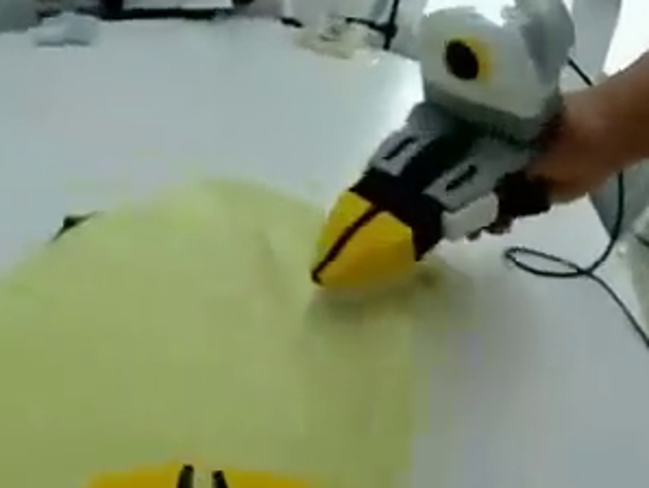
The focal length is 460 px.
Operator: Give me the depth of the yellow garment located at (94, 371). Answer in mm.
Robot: It's 164 mm away.
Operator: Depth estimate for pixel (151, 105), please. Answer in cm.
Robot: Maybe 47.0 cm.
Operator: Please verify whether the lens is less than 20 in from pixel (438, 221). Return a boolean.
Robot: true
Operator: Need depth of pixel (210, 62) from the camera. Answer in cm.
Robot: The camera is 74.5 cm from pixel (210, 62).
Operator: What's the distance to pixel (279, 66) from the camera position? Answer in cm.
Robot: Roughly 84.3 cm.
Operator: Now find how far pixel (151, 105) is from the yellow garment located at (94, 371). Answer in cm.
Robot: It's about 38.2 cm.
